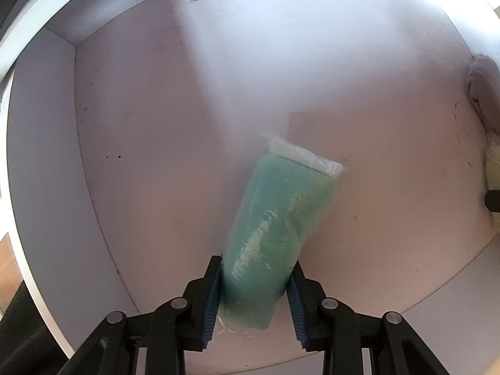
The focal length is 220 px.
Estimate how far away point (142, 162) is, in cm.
13.0
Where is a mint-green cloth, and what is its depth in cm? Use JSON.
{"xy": [286, 196], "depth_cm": 9.6}
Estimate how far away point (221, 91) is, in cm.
12.4
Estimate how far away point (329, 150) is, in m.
0.127
